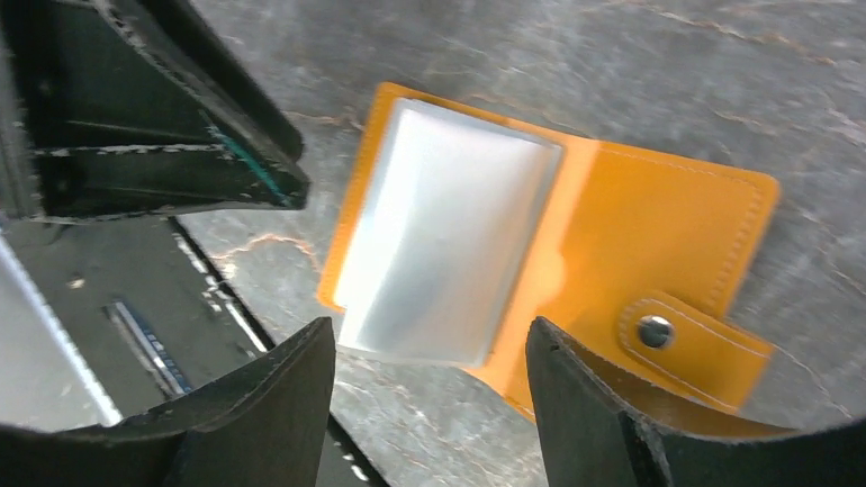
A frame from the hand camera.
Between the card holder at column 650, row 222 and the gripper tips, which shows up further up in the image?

The card holder at column 650, row 222.

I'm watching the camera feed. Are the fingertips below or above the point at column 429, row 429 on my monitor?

Above.

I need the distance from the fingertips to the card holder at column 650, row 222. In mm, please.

76mm.

